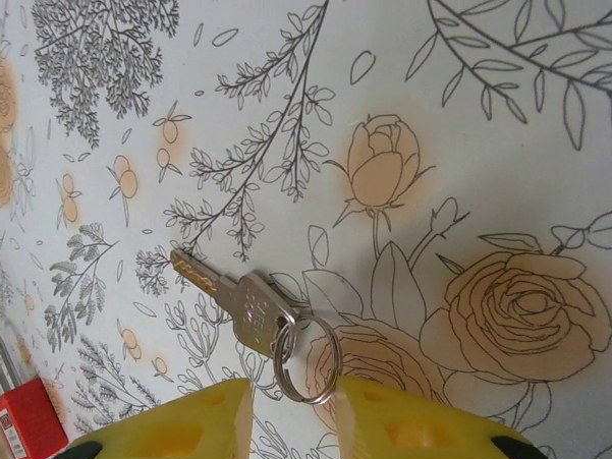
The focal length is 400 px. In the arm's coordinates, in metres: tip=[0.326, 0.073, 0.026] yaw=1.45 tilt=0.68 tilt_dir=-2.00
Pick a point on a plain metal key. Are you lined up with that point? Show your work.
Plain metal key: at (235, 297)
Spot straight below the gripper: (327, 368)
Offset right in the picture ≈ -0.028 m
Offset up in the picture ≈ 0.015 m
Picture right, in the arm's axes = (cos(yaw), sin(yaw)) = (cos(1.45), sin(1.45)) = (0.121, 0.993)
Picture up, in the arm's axes = (-sin(yaw), cos(yaw)) = (-0.993, 0.121)
Move = offset right · picture right + offset up · picture up = -0.028 · (0.121, 0.993) + 0.015 · (-0.993, 0.121) = (-0.018, -0.026) m
New position = tip + move = (0.326, 0.073) + (-0.018, -0.026) = (0.308, 0.047) m
Length of the move = √((-0.018)² + (-0.026)²) = 0.032 m
Lined up (within 0.02 m)? 0.032 ≥ 0.02, so no
